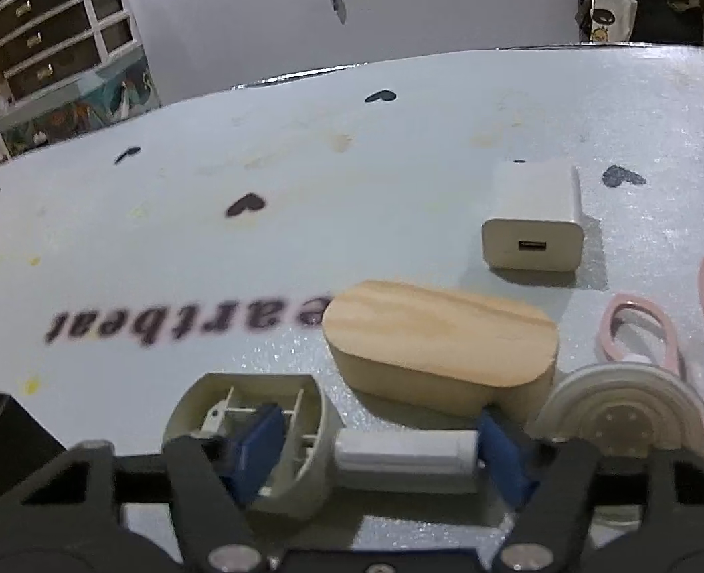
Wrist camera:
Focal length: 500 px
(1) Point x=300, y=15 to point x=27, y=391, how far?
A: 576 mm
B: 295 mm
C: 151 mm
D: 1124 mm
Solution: D
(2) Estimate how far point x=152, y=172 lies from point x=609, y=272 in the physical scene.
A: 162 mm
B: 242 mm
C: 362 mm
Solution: C
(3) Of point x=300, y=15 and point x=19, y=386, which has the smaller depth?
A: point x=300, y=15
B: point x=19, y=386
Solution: B
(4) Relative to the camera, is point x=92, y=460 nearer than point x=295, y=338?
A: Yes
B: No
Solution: A
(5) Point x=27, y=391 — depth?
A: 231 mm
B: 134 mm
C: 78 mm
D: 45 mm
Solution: A
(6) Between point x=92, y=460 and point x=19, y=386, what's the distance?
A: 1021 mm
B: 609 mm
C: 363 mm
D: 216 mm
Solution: D
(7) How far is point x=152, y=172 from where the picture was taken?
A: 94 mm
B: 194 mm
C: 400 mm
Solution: C
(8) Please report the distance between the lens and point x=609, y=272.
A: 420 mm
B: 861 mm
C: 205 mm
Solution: C
